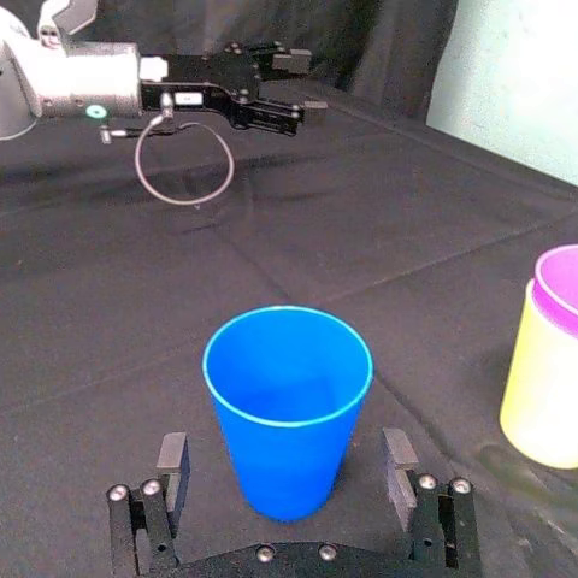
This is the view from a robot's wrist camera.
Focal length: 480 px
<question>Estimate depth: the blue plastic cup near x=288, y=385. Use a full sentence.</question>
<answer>Seen from the camera, the blue plastic cup near x=288, y=385 lies at a depth of 0.225 metres.</answer>
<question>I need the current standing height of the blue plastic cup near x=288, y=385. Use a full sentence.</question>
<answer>The blue plastic cup near x=288, y=385 rises 0.083 metres from the table.</answer>
